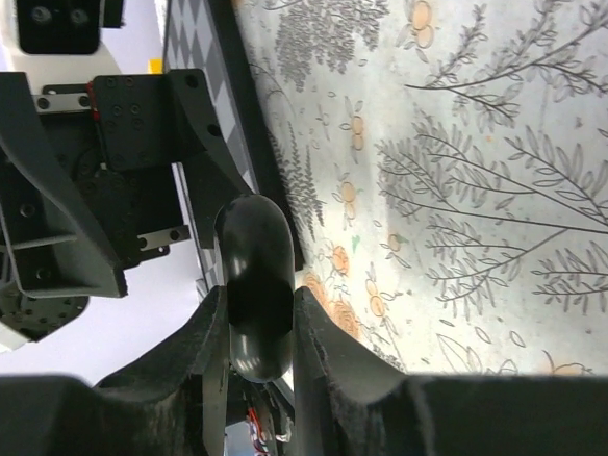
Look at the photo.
Say the depth of the case @ <256, 266>. Approximately 13.8 cm
Of the two, pixel <103, 371> and pixel <514, 276>, which is closest to the camera? Pixel <514, 276>
In this image, is pixel <387, 188> over 50 cm away from the camera? True or false? False
Tell me how far it is between the case @ <256, 266> and pixel <297, 226>. Approximately 17.6 cm
Estimate how far from the lens pixel <225, 45> is. Approximately 32.6 cm
